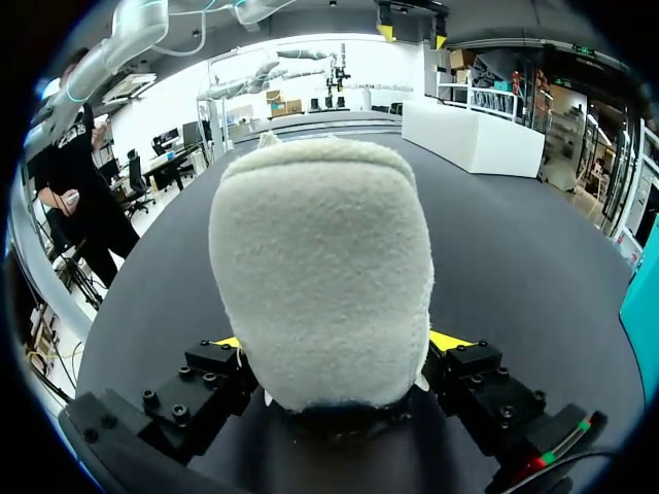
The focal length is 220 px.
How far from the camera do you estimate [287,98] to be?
3273 millimetres

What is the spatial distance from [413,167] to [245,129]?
4.185 meters

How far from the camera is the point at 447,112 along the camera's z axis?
1.287 ft

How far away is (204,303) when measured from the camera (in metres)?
0.165

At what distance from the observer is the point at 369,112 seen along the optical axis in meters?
1.807

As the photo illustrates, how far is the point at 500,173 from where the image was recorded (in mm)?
400

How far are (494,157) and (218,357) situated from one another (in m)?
0.558

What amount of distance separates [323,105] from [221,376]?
13.934 ft

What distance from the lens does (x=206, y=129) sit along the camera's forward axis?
1.545 m

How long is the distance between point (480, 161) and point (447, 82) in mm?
4888

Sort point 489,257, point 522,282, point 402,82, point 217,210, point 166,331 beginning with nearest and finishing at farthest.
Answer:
point 217,210
point 166,331
point 522,282
point 489,257
point 402,82

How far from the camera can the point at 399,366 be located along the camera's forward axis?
64 millimetres

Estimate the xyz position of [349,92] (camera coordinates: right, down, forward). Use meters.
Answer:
(0.082, -2.887, 3.090)

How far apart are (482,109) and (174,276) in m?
4.135

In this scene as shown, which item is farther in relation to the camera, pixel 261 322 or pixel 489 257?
pixel 489 257

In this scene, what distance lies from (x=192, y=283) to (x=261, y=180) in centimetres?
19.8

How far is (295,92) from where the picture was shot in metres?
3.202

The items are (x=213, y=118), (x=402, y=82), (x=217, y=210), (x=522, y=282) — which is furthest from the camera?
(x=402, y=82)

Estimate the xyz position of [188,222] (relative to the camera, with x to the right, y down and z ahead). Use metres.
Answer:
(-0.256, -0.050, 0.286)

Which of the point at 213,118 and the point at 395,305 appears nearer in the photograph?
the point at 395,305

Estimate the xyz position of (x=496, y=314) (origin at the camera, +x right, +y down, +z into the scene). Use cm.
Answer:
(12.6, 5.1, 14.2)

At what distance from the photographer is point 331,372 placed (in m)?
0.061

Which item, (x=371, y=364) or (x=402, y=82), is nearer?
(x=371, y=364)
